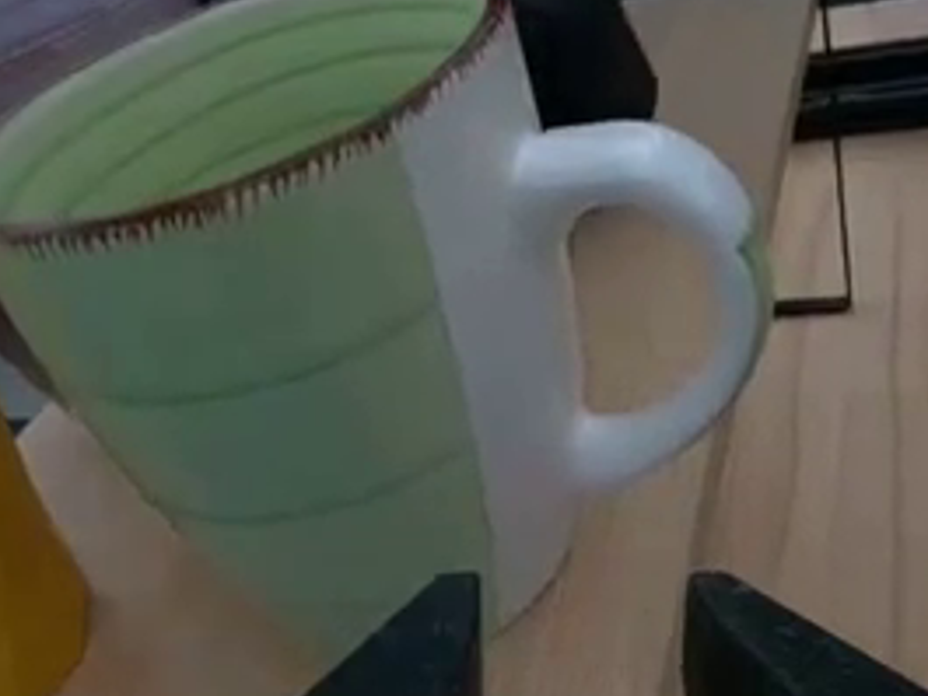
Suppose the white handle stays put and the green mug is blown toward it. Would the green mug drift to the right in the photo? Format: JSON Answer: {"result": "yes"}
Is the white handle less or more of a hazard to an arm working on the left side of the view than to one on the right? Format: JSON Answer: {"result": "less"}
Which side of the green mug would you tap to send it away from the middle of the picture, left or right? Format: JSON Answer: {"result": "right"}
